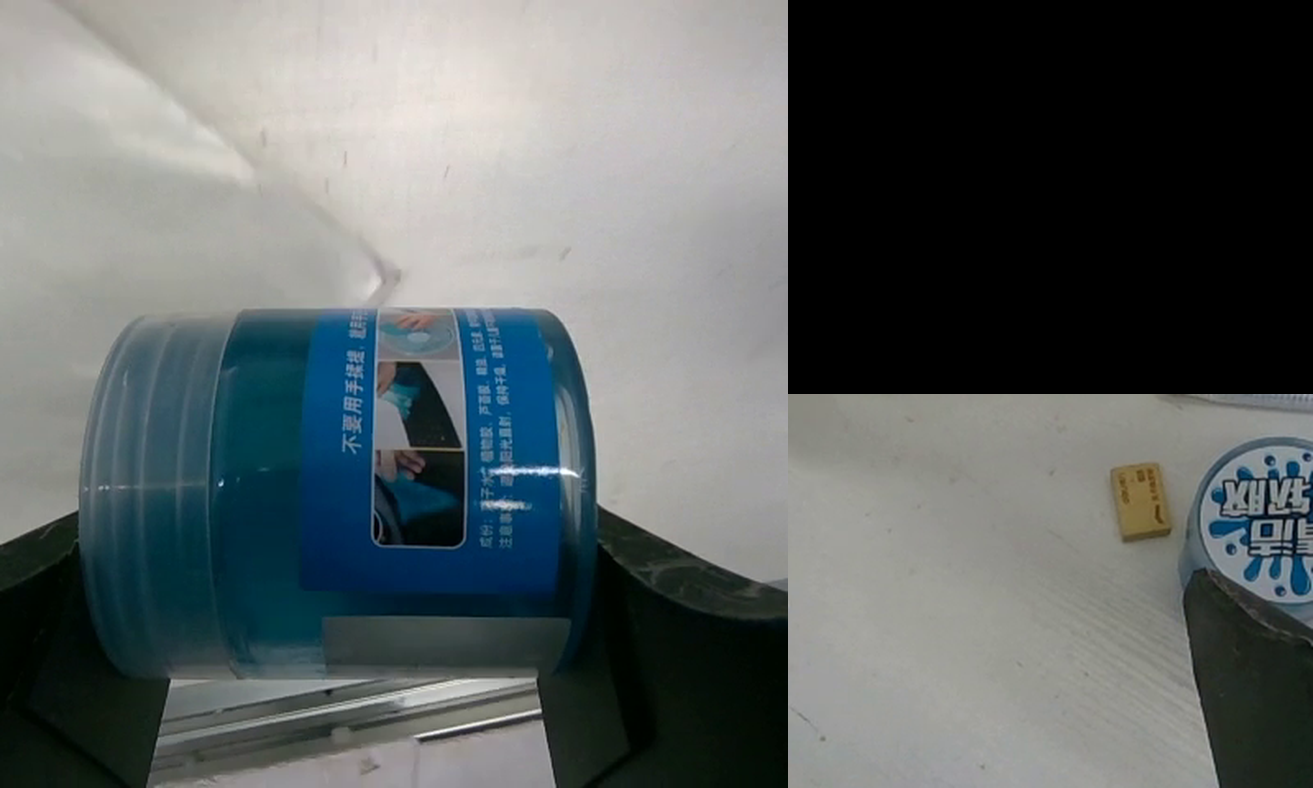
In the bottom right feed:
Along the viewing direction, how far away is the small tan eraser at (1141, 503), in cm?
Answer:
32.6
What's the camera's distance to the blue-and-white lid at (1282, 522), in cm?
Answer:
26.0
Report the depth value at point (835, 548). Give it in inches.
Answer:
13.6
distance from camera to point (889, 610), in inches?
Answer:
13.3
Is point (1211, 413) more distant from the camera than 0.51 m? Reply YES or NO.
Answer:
NO
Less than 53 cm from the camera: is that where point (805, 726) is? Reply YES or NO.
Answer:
YES
